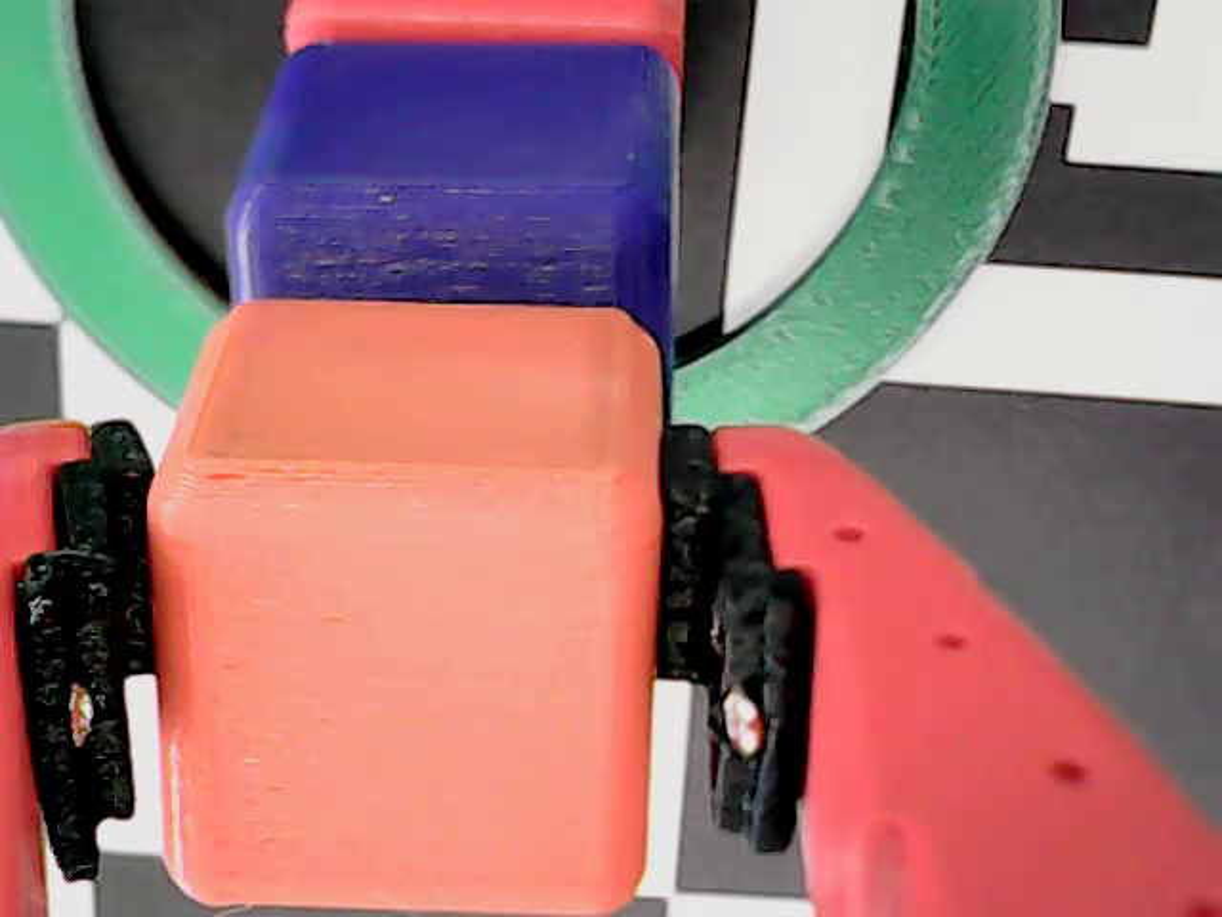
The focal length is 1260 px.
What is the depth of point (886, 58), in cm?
18.8
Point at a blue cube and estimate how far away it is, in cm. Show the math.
Pixel: (422, 172)
Endpoints: (241, 182), (676, 206)
Span in the image = sqrt((676 - 241)**2 + (206 - 182)**2) = 436 px
Actual span ~ 4.9 cm
Distance from the camera = focal length * actual span / span in the image = 1260 * 4.9 / 436 = 14.2 cm
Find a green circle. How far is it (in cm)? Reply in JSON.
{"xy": [940, 201], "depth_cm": 19.6}
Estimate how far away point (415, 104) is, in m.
0.15
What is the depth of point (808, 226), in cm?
19.9
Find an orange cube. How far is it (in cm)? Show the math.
Pixel: (405, 501)
Endpoints: (153, 602), (655, 611)
Span in the image = sqrt((655 - 153)**2 + (611 - 602)**2) = 502 px
Actual span ~ 4.6 cm
Distance from the camera = focal length * actual span / span in the image = 1260 * 4.6 / 502 = 11.5 cm
